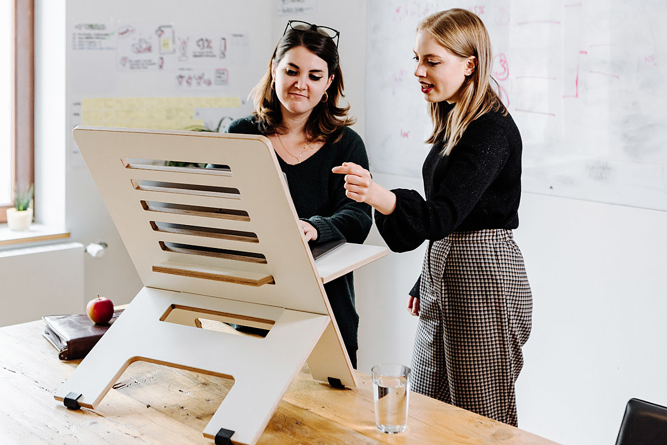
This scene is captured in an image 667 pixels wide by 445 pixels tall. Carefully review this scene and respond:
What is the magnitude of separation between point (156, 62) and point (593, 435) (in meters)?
2.35

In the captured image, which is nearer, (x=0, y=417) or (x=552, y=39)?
(x=0, y=417)

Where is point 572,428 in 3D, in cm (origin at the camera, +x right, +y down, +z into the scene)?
(87, 75, 251)

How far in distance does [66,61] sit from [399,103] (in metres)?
1.39

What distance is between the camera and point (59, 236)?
9.40ft

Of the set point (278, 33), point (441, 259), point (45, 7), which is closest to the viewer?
point (441, 259)

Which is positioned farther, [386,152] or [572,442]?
[386,152]

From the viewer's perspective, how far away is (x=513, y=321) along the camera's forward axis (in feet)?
5.23

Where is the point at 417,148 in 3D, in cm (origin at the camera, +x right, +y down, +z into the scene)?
(36, -32, 294)

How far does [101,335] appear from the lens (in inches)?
58.7

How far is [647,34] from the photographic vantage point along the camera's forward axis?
2127 mm

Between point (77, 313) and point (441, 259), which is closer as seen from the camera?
point (441, 259)

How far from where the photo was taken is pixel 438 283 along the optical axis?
1.61 meters

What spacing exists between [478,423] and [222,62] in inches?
98.6

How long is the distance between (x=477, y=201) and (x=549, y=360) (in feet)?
4.50

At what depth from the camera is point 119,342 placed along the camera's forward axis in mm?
1295

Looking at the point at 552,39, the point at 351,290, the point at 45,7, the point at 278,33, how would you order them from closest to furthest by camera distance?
1. the point at 351,290
2. the point at 552,39
3. the point at 45,7
4. the point at 278,33

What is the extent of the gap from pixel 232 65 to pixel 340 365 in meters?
2.34

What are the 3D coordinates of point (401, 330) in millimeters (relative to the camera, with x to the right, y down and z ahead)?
(310, 489, 3121)

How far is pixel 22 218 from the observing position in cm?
286

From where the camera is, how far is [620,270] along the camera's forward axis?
2.29 m

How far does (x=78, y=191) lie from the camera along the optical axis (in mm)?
2908

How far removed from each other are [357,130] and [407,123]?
324 millimetres
